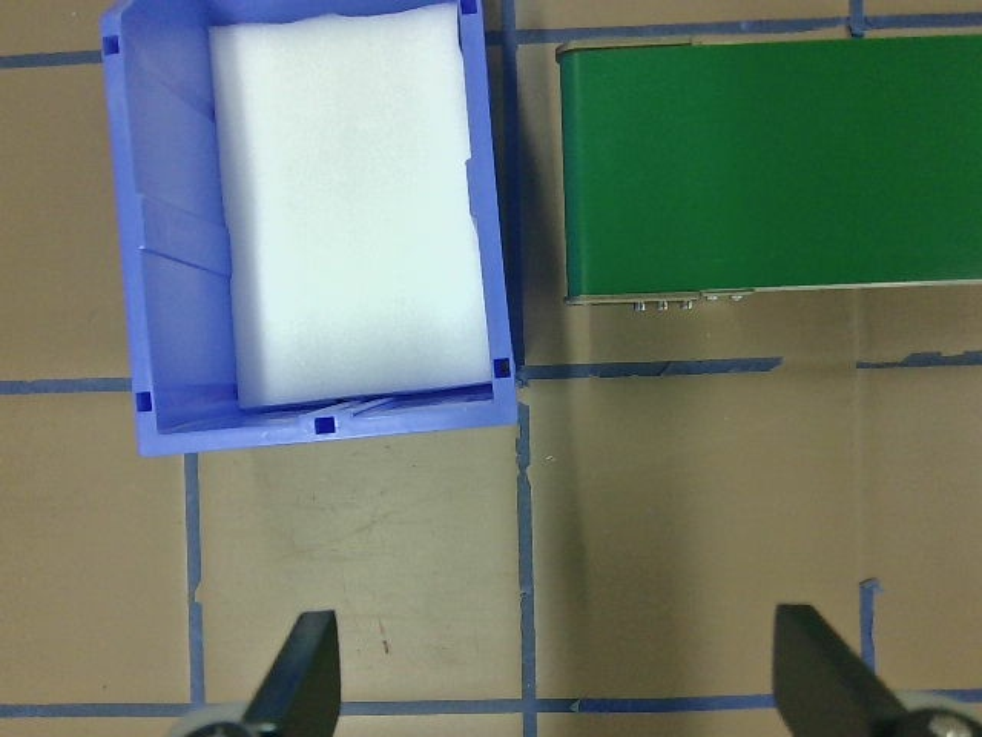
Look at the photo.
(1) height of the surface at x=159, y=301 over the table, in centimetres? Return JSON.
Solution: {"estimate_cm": 12.4}
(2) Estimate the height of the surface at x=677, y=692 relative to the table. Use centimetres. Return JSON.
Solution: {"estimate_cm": 0.0}
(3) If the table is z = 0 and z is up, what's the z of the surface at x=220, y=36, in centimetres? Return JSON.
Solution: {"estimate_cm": 3.6}
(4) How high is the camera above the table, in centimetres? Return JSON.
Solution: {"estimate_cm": 50.6}
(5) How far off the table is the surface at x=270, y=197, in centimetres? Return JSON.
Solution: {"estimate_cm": 3.7}
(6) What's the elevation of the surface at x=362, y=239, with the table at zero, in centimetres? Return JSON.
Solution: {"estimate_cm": 3.6}
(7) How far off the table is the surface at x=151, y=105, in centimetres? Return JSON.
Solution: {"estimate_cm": 11.4}
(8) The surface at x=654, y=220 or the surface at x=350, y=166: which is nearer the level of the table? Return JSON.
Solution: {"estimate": "surface at x=350, y=166"}
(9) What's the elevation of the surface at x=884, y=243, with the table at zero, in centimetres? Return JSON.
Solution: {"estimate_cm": 7.6}
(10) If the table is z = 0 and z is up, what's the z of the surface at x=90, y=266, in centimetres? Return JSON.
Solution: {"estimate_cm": 0.0}
